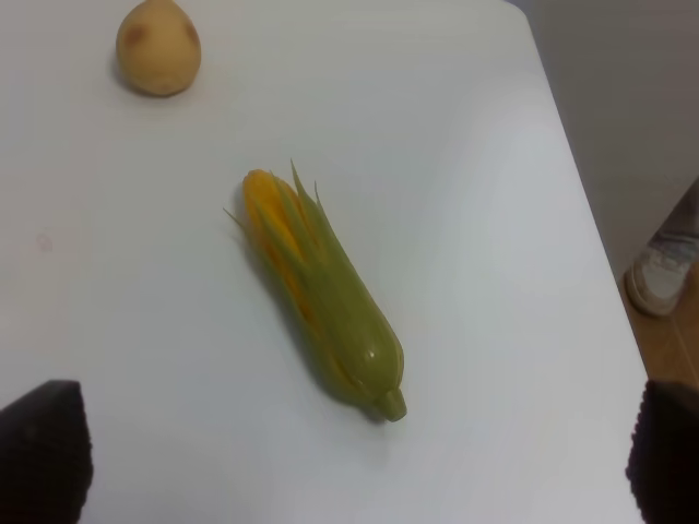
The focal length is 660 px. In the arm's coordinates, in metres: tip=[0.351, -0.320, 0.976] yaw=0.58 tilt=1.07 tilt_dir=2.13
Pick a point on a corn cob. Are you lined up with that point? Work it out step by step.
Corn cob: at (323, 294)
Going straight down, the gripper lands: below the picture
Offset right in the picture ≈ -0.008 m
Offset up in the picture ≈ 0.175 m
Picture right, in the arm's axes = (cos(yaw), sin(yaw)) = (cos(0.58), sin(0.58)) = (0.836, 0.548)
Picture up, in the arm's axes = (-sin(yaw), cos(yaw)) = (-0.548, 0.836)
Move = offset right · picture right + offset up · picture up = -0.008 · (0.836, 0.548) + 0.175 · (-0.548, 0.836) = (-0.103, 0.142) m
New position = tip + move = (0.351, -0.320) + (-0.103, 0.142) = (0.248, -0.178) m
Length of the move = √((-0.103)² + 0.142²) = 0.175 m
Lined up (within 0.02 m)? 0.175 ≥ 0.02, so no
